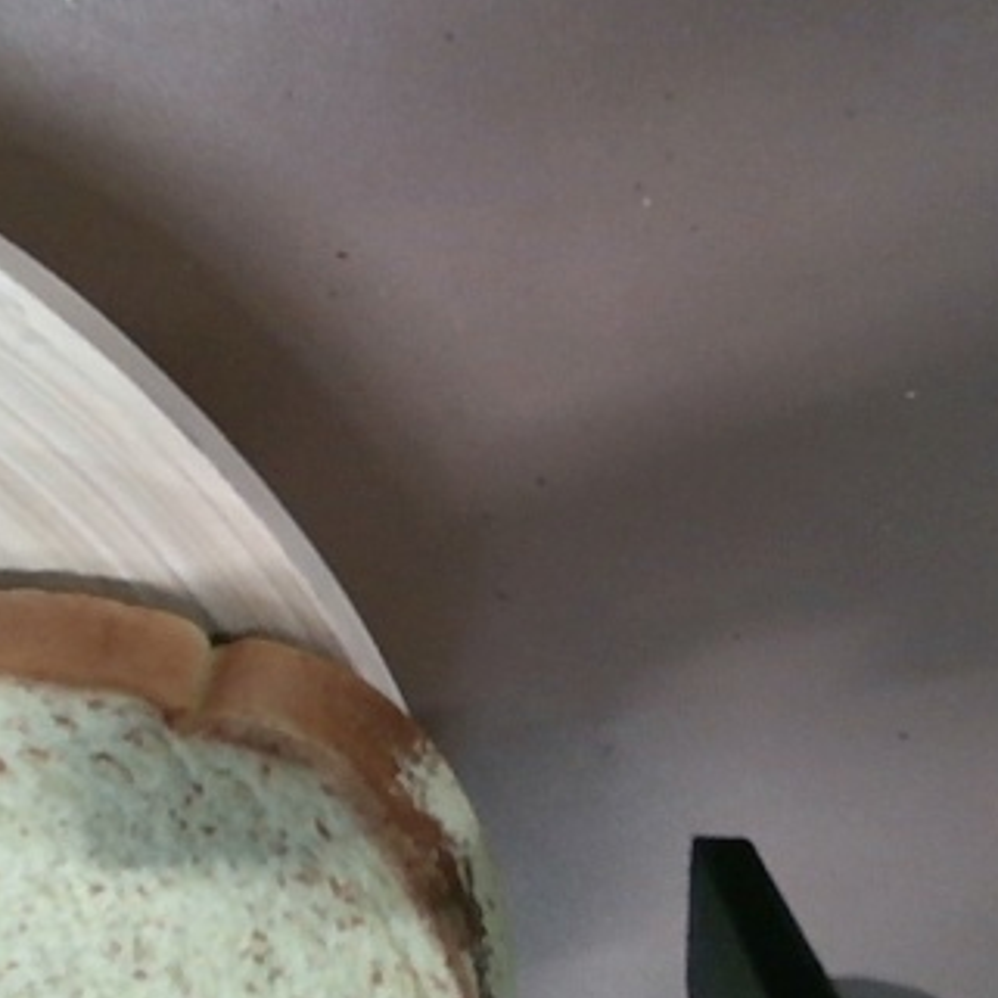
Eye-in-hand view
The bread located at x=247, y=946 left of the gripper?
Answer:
Yep
